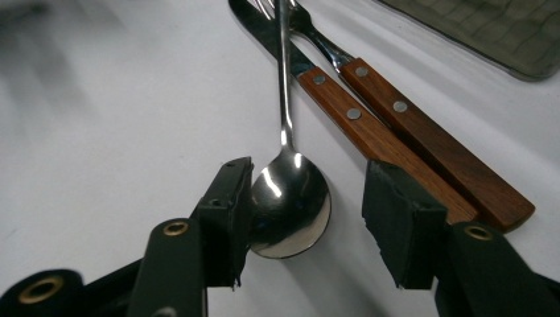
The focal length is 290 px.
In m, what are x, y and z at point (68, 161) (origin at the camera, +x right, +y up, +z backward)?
(-0.115, -0.002, -0.155)

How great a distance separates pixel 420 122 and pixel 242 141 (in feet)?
0.27

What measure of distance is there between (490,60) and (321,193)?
11.5 centimetres

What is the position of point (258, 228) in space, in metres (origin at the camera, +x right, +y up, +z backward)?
(-0.007, -0.023, -0.095)

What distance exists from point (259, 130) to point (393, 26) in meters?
0.10

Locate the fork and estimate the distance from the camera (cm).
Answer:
(424,126), 11.9 cm

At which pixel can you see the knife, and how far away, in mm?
(370, 132), 122 mm

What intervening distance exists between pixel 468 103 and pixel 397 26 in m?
0.06

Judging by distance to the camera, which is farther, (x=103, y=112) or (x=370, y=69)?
(x=103, y=112)

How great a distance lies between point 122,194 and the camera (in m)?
0.14

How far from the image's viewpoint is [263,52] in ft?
0.56

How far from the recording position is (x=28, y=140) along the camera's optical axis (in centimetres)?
16.8

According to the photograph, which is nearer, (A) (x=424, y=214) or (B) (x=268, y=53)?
(A) (x=424, y=214)

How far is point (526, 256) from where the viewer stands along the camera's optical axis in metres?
0.10

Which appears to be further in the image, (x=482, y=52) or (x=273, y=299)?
(x=482, y=52)

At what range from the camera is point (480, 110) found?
13.1 centimetres

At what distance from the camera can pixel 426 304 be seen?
0.10 meters

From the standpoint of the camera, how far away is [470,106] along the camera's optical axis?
13.2 cm

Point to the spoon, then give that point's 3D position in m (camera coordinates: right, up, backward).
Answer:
(288, 199), at (0.003, -0.014, -0.097)

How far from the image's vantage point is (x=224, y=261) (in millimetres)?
66
